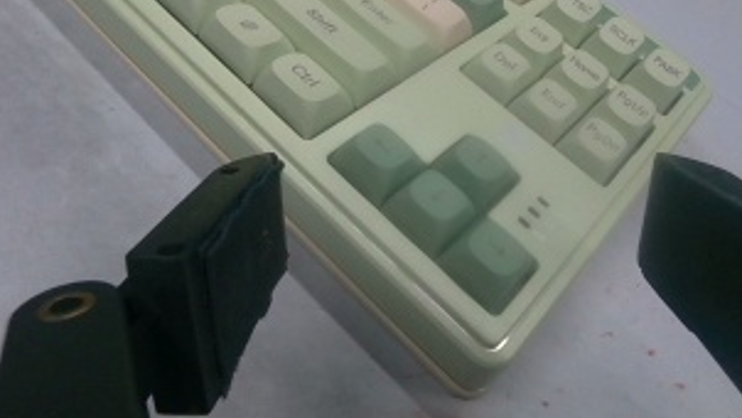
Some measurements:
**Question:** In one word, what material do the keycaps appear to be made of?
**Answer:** Plastic

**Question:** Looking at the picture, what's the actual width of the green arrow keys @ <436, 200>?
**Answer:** 0.019 meters

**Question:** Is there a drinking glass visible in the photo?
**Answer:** No, there is no drinking glass visible in the photo.

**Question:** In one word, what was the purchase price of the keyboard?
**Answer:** Unknown

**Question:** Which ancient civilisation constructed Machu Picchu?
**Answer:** The Inca civilisation

